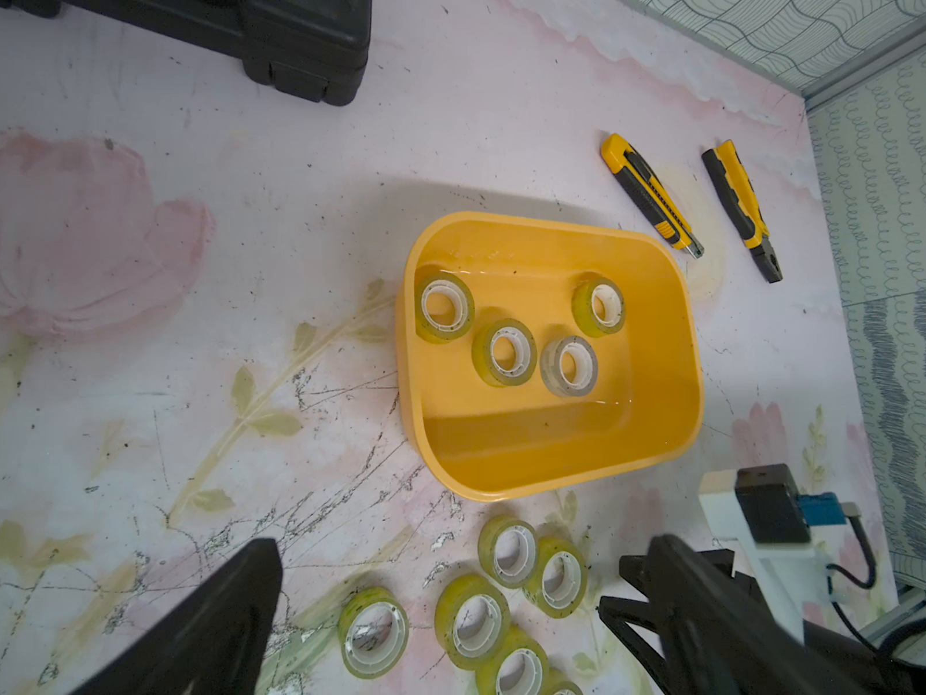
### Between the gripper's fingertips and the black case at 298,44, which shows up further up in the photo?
The black case at 298,44 is further up in the photo.

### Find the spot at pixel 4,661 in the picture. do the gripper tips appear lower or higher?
In the picture, the gripper tips appear higher than the spot at pixel 4,661.

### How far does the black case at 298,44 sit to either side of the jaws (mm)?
97 mm left.

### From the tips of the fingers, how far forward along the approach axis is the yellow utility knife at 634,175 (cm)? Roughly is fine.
The yellow utility knife at 634,175 is 35 cm ahead.

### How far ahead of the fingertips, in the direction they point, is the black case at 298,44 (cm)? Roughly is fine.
It's 22 cm.

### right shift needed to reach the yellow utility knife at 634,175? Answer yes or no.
Yes

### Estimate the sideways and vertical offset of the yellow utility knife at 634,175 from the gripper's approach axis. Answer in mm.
You'd move 171 mm right and 49 mm up.

